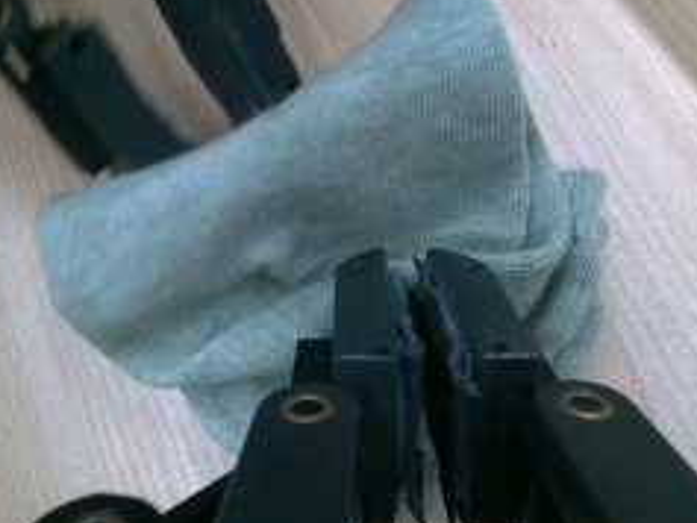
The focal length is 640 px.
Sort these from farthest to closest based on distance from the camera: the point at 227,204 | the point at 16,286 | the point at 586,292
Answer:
the point at 16,286 > the point at 586,292 > the point at 227,204

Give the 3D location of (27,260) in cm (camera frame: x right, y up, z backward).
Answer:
(-7.0, 0.0, -13.9)

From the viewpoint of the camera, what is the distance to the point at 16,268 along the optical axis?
13.9cm

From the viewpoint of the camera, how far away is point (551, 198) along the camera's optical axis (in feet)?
0.35

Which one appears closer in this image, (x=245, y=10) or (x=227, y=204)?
(x=227, y=204)

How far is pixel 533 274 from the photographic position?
0.10 m

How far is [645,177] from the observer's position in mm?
130

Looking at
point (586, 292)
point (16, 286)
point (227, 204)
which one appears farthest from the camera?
point (16, 286)

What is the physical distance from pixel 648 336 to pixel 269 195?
0.08 meters

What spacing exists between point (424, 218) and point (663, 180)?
0.06m

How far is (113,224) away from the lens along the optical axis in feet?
0.30

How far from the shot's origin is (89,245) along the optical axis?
0.09 metres

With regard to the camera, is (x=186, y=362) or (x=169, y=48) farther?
(x=169, y=48)

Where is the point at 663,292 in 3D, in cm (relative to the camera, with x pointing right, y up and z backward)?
(6.0, -0.6, -12.1)

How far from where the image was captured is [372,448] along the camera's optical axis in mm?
67

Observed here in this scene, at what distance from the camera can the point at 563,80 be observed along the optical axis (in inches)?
5.52

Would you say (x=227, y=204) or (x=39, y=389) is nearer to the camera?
(x=227, y=204)

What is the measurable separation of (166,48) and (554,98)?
0.09 m

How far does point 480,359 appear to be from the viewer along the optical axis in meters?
0.07

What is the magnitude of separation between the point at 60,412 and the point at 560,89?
12.4 cm

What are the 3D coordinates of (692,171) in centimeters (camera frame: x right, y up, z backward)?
(7.0, 1.8, -12.9)

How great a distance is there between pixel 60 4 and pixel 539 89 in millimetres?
122
